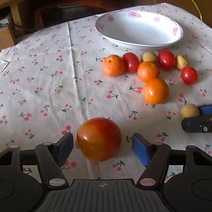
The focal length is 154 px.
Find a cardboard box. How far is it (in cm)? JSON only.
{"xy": [193, 8], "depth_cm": 39.0}
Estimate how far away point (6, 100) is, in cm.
20.7
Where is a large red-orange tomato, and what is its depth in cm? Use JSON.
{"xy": [98, 138], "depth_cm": 12.9}
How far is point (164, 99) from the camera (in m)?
0.182
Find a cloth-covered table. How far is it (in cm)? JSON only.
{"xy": [38, 77], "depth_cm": 23.8}
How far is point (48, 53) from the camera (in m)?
0.280
